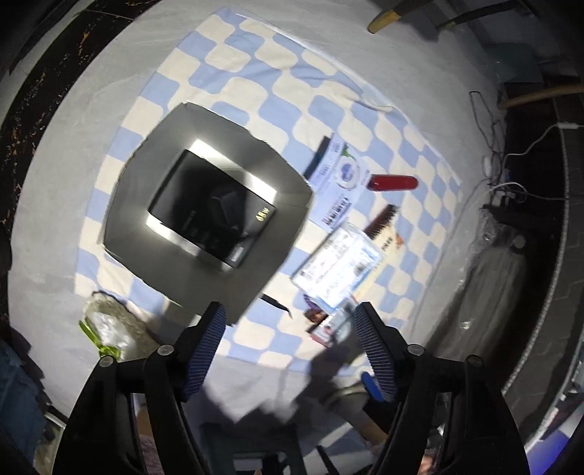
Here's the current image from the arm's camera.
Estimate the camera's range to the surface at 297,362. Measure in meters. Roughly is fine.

Somewhere near 0.43 meters.

